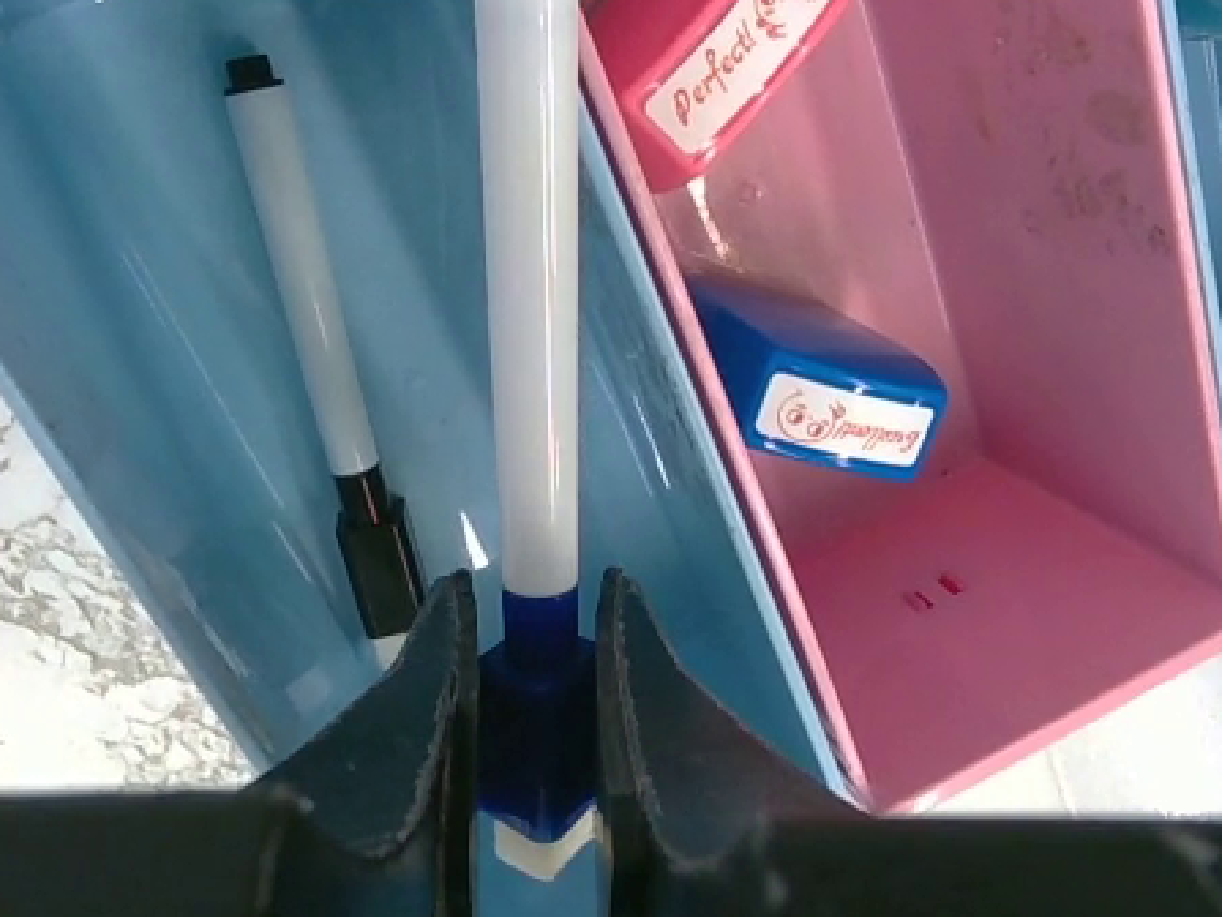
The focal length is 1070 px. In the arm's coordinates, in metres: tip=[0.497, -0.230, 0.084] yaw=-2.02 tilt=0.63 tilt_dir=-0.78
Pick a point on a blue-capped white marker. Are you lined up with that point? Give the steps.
Blue-capped white marker: pixel (538, 680)
Where the gripper would land, going straight down: (546, 598)
Error right in the picture ≈ -0.006 m
Error up in the picture ≈ 0.001 m
Picture right, in the arm's axes = (cos(yaw), sin(yaw)) = (cos(-2.02), sin(-2.02)) = (-0.434, -0.901)
Picture up, in the arm's axes = (-sin(yaw), cos(yaw)) = (0.901, -0.434)
Move = error right × picture right + error up × picture up = -0.006 × (-0.434, -0.901) + 0.001 × (0.901, -0.434) = (0.004, 0.005) m
Goal = tip + move = (0.497, -0.230) + (0.004, 0.005) = (0.501, -0.225) m
Length of the move = √(0.004² + 0.005²) = 0.006 m
Lined up (within 0.02 m)? 0.006 < 0.02, so yes
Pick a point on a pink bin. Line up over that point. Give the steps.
Pink bin: pixel (964, 176)
Where the gripper would land, going straight down: (546, 598)
Error right in the picture ≈ 0.089 m
Error up in the picture ≈ 0.055 m
Picture right, in the arm's axes = (cos(yaw), sin(yaw)) = (cos(-2.02), sin(-2.02)) = (-0.434, -0.901)
Picture up, in the arm's axes = (-sin(yaw), cos(yaw)) = (0.901, -0.434)
Move = error right × picture right + error up × picture up = 0.089 × (-0.434, -0.901) + 0.055 × (0.901, -0.434) = (0.011, -0.104) m
Goal = tip + move = (0.497, -0.230) + (0.011, -0.104) = (0.508, -0.334) m
Length of the move = √(0.011² + (-0.104)²) = 0.105 m
Lined up before the move (within 0.02 m)? 0.105 ≥ 0.02, so no
